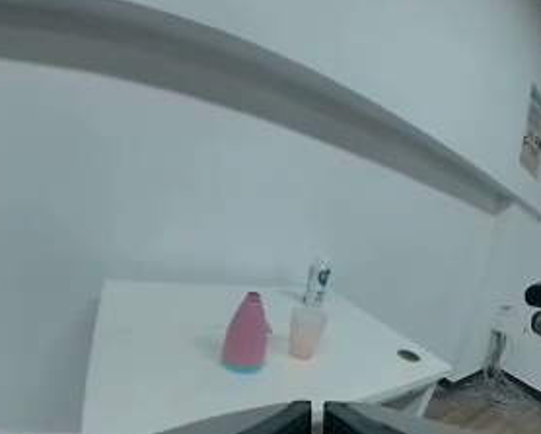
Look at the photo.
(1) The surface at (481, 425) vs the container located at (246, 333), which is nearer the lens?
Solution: the container located at (246, 333)
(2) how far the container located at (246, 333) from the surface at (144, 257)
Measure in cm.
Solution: About 54.8 cm apart.
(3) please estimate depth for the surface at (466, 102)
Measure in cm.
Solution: 117.9 cm from the camera.
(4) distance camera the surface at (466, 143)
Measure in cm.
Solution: 122.3 cm or so.
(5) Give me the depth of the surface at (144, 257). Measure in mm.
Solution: Roughly 918 mm.
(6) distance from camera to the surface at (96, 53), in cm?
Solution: That's 78.0 cm.
